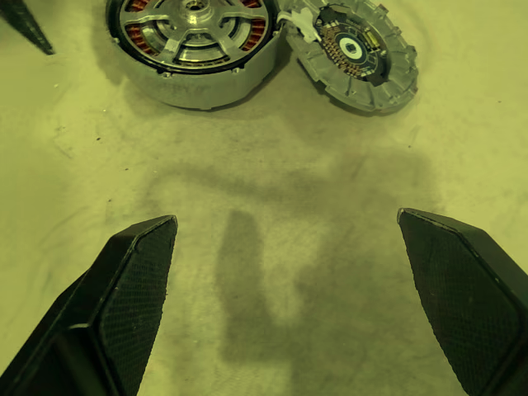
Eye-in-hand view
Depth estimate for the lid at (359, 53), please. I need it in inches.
~7.5 inches
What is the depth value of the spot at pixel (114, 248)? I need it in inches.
~2.8 inches
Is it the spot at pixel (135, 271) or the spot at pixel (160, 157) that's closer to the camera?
the spot at pixel (135, 271)
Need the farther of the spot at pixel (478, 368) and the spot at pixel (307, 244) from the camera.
the spot at pixel (307, 244)
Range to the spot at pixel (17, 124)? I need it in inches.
~6.3 inches
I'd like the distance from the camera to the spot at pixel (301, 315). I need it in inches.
~5.9 inches
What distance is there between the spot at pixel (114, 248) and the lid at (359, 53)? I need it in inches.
~7.0 inches
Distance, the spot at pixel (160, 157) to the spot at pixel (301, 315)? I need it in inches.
~4.1 inches
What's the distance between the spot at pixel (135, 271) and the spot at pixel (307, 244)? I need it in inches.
~4.1 inches
